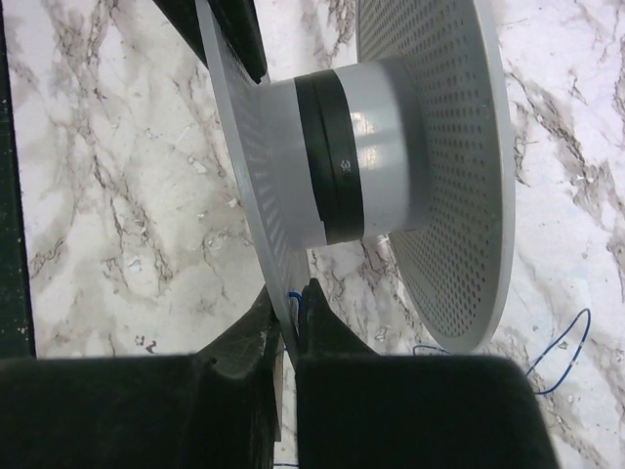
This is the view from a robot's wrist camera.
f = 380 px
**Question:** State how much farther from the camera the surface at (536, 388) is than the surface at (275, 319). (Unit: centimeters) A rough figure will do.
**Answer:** ~20 cm.

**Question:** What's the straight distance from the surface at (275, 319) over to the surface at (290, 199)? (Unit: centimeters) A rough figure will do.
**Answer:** ~5 cm.

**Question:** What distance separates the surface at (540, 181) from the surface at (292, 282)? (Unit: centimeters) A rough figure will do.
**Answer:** ~28 cm.

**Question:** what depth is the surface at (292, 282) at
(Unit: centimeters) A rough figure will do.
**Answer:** ~13 cm.

